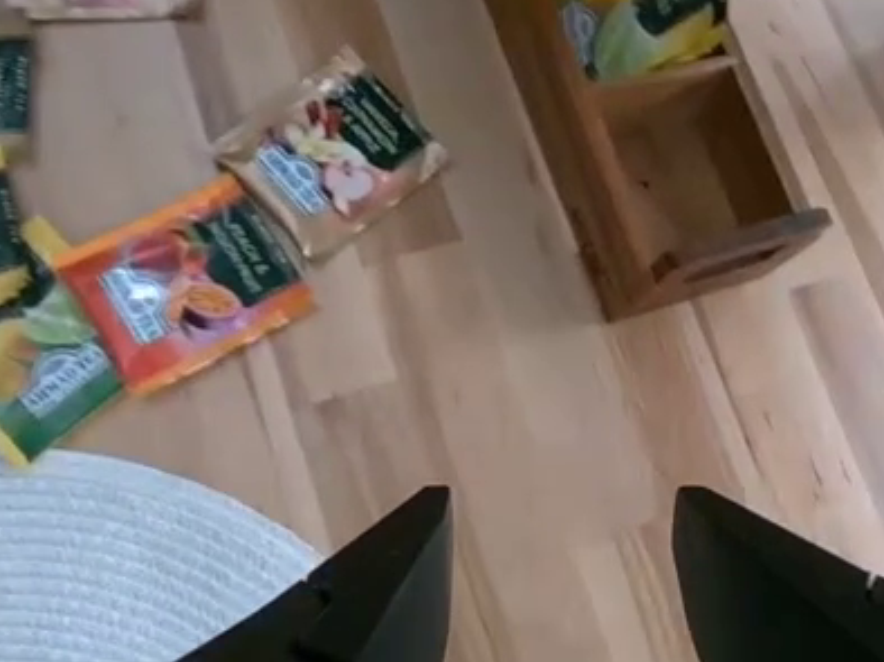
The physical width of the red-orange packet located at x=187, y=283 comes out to 3.1 in.
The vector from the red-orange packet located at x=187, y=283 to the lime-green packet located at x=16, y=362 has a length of 2.6 in.
